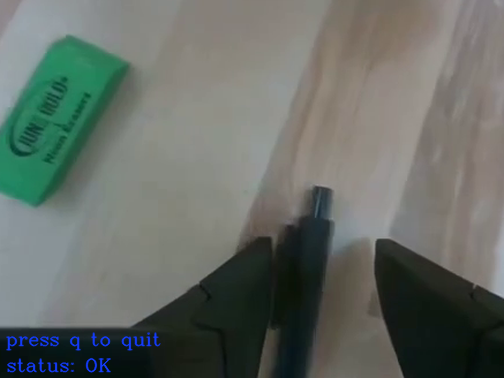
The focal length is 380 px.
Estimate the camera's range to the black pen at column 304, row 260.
11.1cm

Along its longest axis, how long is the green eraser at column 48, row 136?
4.8cm

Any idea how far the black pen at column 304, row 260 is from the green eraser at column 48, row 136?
8.0cm

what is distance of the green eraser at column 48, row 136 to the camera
10.2cm

